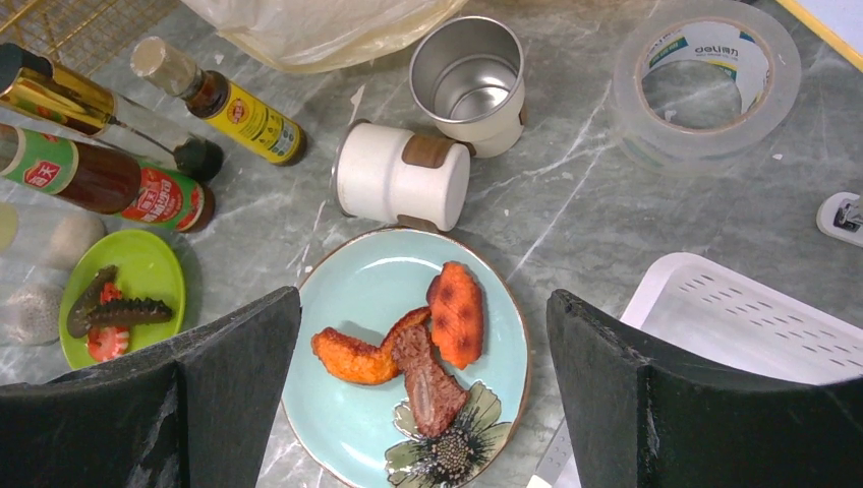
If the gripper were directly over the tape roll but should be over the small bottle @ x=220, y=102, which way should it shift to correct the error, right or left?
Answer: Left
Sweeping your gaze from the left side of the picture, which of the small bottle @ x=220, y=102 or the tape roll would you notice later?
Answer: The tape roll
